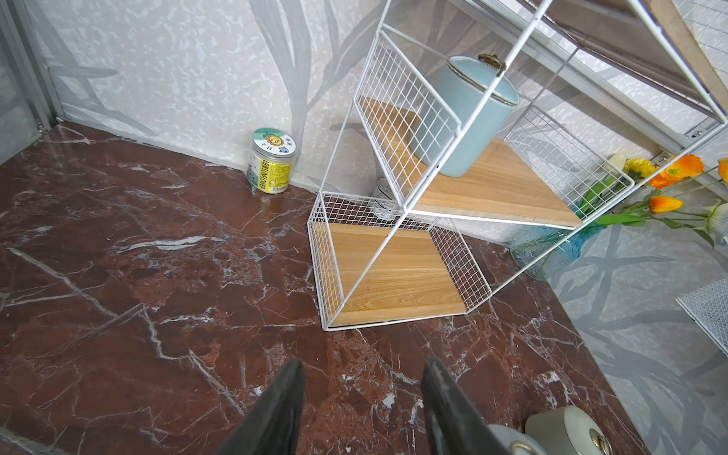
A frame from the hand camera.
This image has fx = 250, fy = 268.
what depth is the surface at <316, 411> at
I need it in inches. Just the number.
12.3
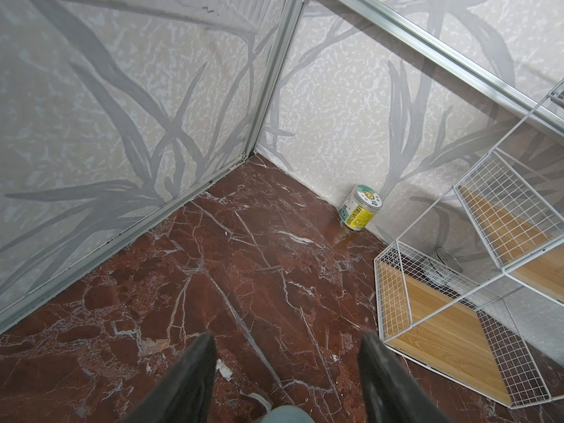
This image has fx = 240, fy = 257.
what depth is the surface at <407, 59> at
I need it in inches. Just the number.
18.9
